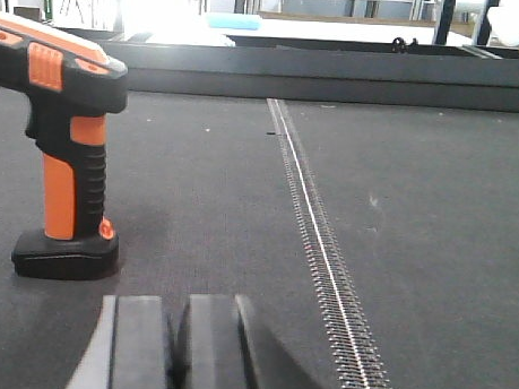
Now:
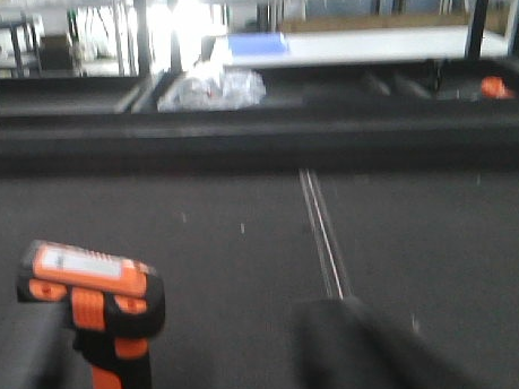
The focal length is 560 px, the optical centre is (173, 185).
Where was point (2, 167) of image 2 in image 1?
out of view
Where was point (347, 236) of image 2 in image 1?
[311, 141]
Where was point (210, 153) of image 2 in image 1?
[180, 71]
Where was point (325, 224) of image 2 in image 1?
[289, 130]
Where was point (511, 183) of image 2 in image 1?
[472, 117]
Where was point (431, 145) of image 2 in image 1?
[398, 79]
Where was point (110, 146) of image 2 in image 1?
hidden
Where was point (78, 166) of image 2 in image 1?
hidden
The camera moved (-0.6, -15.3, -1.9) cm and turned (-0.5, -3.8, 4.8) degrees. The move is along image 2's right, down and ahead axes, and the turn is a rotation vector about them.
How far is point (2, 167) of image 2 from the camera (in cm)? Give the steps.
In image 1: out of view, so can't triangulate
Estimated depth ≈ 106.0 cm
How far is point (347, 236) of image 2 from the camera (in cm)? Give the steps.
In image 1: (311, 141)
Lens distortion: small
With the camera's turn undone = (311, 141) rotated by (0.5, 3.8, -4.8) degrees = (347, 122)
Shift in y = 122 - 236 = -114 px
Pixels from centre = 122 - 185 = -63 px
Depth = (focal length × move down - pixels from centre × move ahead) / shift = (560 × (-15.3) - (-63) × (-1.9)) / (-114) = (-8568 - 119.7) / (-114) = -8687.7 / (-114) = 76.2 cm
